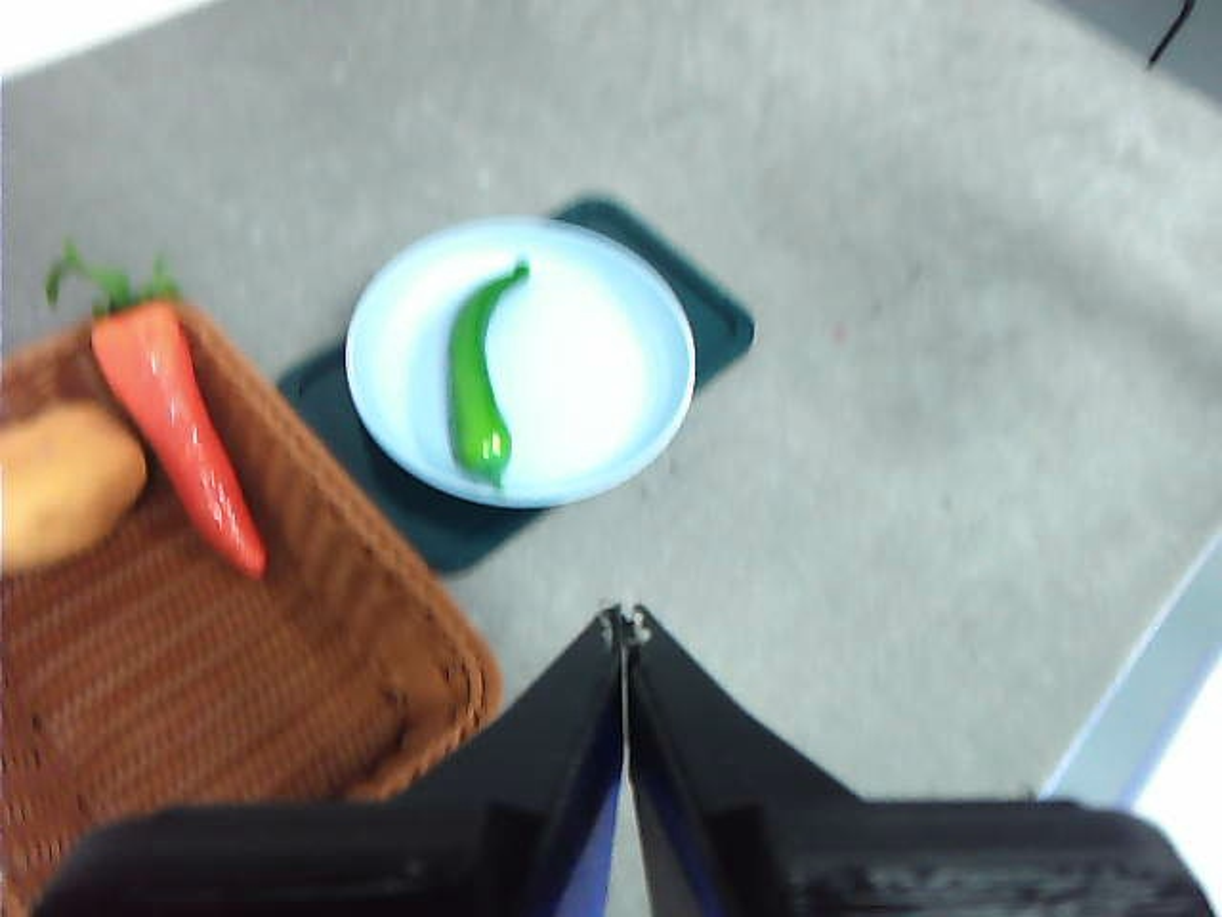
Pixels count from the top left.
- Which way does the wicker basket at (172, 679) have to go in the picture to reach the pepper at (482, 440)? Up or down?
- up
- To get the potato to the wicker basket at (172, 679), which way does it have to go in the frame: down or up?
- down
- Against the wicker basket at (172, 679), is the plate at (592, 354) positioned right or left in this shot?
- right
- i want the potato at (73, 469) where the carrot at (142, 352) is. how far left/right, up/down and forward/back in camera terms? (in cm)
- right 1.9 cm, then up 5.6 cm, then forward 2.3 cm
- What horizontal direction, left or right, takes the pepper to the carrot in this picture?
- left
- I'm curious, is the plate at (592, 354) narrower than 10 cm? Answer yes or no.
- no
